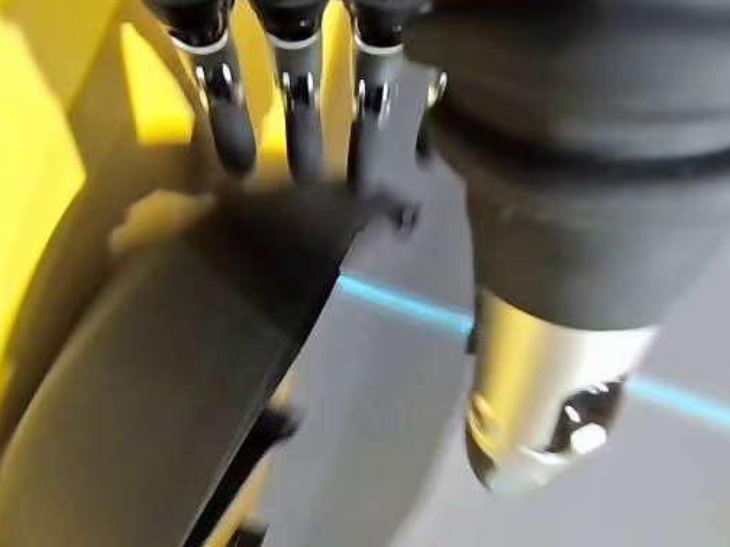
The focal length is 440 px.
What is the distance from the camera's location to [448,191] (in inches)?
25.14

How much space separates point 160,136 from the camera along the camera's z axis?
5.97 inches

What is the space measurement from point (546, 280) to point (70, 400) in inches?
4.69

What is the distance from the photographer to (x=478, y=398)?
9.2 cm

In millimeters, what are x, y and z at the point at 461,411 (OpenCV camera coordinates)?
(160, 229, 739)

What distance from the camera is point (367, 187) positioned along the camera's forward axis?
0.531 ft

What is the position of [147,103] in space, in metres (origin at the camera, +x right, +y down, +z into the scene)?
(-0.074, -0.058, 0.145)

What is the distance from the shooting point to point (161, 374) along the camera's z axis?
0.373 ft

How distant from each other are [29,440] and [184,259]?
0.201 ft

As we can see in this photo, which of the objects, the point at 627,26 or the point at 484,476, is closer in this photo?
the point at 627,26

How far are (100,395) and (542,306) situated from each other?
10.9 cm

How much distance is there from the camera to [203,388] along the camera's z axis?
11.1cm

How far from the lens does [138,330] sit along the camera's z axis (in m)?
0.119

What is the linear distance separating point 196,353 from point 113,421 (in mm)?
25

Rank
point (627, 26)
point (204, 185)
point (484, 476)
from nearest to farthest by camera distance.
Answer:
point (627, 26)
point (484, 476)
point (204, 185)

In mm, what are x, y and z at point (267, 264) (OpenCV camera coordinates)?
(-28, -3, 126)

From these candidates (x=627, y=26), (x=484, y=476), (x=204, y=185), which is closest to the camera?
(x=627, y=26)

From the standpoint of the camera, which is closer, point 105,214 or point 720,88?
point 720,88

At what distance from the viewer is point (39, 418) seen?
0.116m

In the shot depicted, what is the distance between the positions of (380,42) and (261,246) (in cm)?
6.8

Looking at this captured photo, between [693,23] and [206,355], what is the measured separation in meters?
0.113

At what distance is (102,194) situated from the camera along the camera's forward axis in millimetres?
138
